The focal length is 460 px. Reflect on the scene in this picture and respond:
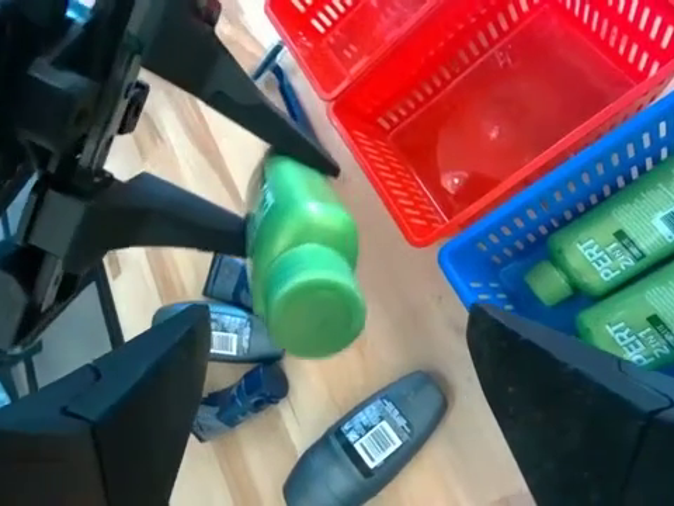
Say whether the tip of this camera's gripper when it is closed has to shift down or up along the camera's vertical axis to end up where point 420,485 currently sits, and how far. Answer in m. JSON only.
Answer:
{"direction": "down", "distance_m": 0.120}

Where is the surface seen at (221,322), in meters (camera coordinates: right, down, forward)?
(-0.085, 0.051, 0.331)

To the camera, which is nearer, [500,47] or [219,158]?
[500,47]

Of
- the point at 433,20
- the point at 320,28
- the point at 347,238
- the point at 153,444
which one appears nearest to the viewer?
the point at 153,444

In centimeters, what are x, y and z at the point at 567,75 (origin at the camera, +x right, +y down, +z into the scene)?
(13.2, -10.2, 26.9)

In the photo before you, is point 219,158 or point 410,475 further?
point 219,158

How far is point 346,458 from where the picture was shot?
260 millimetres

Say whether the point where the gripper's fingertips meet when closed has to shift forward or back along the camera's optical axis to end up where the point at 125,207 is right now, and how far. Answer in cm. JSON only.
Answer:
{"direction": "forward", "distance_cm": 4.0}

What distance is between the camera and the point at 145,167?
462 millimetres

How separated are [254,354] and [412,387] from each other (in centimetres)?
11.8

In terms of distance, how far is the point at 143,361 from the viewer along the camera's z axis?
73mm

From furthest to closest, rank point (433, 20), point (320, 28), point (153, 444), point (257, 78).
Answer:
point (257, 78), point (320, 28), point (433, 20), point (153, 444)

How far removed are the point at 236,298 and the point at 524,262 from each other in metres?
0.20

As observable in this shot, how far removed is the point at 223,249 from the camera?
0.548ft

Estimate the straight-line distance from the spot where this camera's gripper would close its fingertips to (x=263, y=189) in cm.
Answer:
5.4

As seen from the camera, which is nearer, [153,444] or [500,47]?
[153,444]

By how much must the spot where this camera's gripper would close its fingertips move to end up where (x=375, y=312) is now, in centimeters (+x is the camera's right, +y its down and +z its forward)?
(2.2, 2.2, 19.8)

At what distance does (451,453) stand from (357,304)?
8.29 inches

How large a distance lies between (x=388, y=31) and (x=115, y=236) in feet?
0.87

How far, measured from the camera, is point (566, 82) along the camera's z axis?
0.881 ft

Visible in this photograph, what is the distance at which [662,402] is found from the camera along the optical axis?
2.52 inches

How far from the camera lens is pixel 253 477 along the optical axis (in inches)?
13.20

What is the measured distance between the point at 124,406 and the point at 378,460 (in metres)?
0.22

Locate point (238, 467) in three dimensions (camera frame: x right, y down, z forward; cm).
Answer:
(-7.6, 16.3, 34.3)

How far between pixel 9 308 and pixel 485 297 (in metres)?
0.20

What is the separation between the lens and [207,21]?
158mm

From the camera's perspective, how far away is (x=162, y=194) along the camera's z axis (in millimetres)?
172
